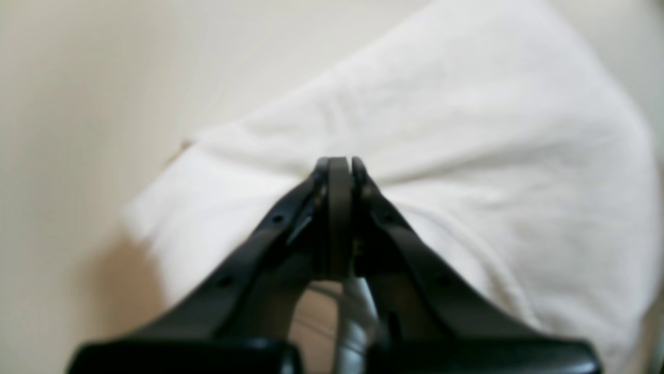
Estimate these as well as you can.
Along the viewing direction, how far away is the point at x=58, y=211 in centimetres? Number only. 13.7
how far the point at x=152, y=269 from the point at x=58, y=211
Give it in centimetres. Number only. 5.4
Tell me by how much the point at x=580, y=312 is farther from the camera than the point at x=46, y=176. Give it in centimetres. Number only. 3.0
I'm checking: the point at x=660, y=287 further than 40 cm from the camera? no
